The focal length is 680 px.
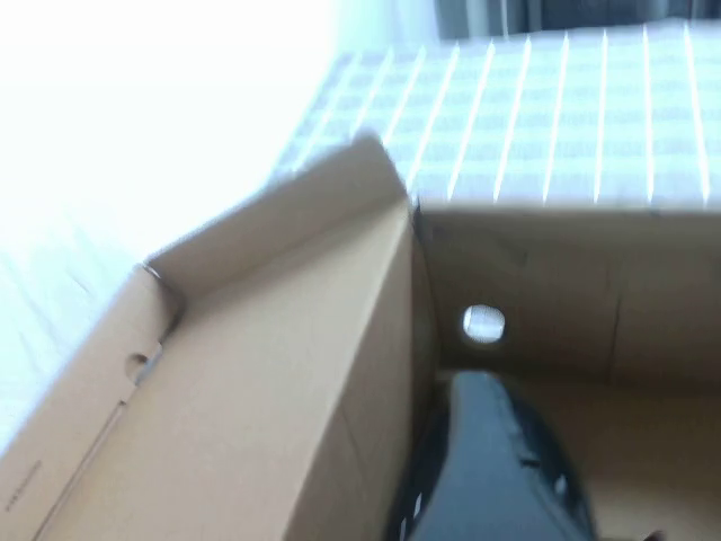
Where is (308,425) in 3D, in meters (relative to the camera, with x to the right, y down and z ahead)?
(-0.020, 0.058, 0.284)

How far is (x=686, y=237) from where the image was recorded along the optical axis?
0.327m

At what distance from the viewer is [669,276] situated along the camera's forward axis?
0.348 m

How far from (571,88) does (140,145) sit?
414 millimetres

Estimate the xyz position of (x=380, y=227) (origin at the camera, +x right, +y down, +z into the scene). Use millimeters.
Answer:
(13, -32, 367)

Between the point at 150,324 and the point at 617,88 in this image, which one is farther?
the point at 617,88

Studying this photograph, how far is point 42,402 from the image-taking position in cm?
40.8

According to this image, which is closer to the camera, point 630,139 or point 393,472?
point 393,472

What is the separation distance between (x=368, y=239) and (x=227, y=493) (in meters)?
0.149

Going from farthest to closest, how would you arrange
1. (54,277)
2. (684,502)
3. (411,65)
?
(411,65), (54,277), (684,502)

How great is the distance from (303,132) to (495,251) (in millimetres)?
390

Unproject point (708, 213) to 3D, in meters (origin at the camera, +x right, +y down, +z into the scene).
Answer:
(0.161, -0.033, 0.316)

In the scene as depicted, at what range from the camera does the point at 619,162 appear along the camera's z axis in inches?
22.29

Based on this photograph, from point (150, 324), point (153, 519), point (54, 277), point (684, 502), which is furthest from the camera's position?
point (150, 324)

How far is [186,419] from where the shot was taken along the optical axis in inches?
14.23

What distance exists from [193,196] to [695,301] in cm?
36.3

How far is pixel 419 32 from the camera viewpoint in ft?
3.456

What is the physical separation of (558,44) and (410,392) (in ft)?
1.633

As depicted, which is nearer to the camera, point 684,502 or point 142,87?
point 684,502

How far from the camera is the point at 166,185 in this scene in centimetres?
50.6

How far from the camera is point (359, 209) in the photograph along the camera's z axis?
1.270 feet

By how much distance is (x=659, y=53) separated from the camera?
675 mm

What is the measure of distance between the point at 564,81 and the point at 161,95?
39.3cm
